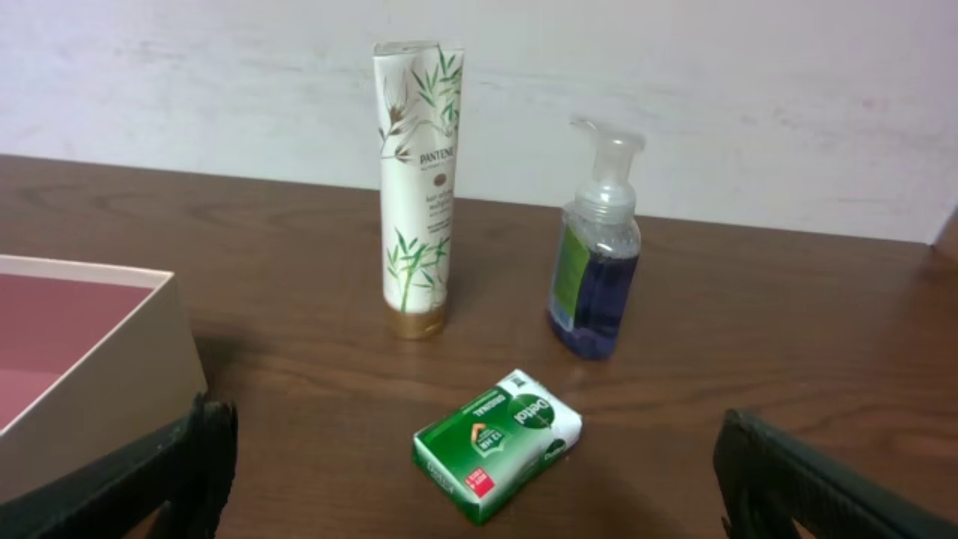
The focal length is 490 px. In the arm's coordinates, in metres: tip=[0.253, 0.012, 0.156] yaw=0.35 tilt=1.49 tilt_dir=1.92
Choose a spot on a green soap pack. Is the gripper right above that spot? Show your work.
Green soap pack: pixel (497, 440)
Where the gripper would land: below the image
Gap right in the image ≈ 0.016 m
Gap up in the image ≈ 0.120 m
Image right, in the arm's axes = (cos(yaw), sin(yaw)) = (cos(0.35), sin(0.35)) = (0.939, 0.343)
Image up, in the arm's axes = (-sin(yaw), cos(yaw)) = (-0.343, 0.939)
Move = gap right × image right + gap up × image up = 0.016 × (0.939, 0.343) + 0.120 × (-0.343, 0.939) = (-0.026, 0.118) m
Target = tip + move = (0.253, 0.012) + (-0.026, 0.118) = (0.227, 0.130) m
Distance to move = √((-0.026)² + 0.118²) = 0.121 m
Lined up (within 0.02 m)? 0.121 ≥ 0.02, so no
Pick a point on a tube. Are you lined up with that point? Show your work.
Tube: pixel (415, 178)
Where the gripper would land: below the image
Gap right in the image ≈ -0.039 m
Gap up in the image ≈ 0.236 m
Image right, in the arm's axes = (cos(yaw), sin(yaw)) = (cos(0.35), sin(0.35)) = (0.939, 0.343)
Image up, in the arm's axes = (-sin(yaw), cos(yaw)) = (-0.343, 0.939)
Move = gap right × image right + gap up × image up = -0.039 × (0.939, 0.343) + 0.236 × (-0.343, 0.939) = (-0.118, 0.208) m
Target = tip + move = (0.253, 0.012) + (-0.118, 0.208) = (0.135, 0.220) m
Distance to move = √((-0.118)² + 0.208²) = 0.239 m
Lined up (within 0.02 m)? 0.239 ≥ 0.02, so no
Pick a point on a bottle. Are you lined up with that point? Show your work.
Bottle: pixel (595, 256)
Where the gripper would land: below the image
Gap right in the image ≈ 0.083 m
Gap up in the image ≈ 0.227 m
Image right, in the arm's axes = (cos(yaw), sin(yaw)) = (cos(0.35), sin(0.35)) = (0.939, 0.343)
Image up, in the arm's axes = (-sin(yaw), cos(yaw)) = (-0.343, 0.939)
Move = gap right × image right + gap up × image up = 0.083 × (0.939, 0.343) + 0.227 × (-0.343, 0.939) = (0.000, 0.242) m
Target = tip + move = (0.253, 0.012) + (0.000, 0.242) = (0.253, 0.254) m
Distance to move = √(0.000² + 0.242²) = 0.242 m
Lined up (within 0.02 m)? 0.242 ≥ 0.02, so no
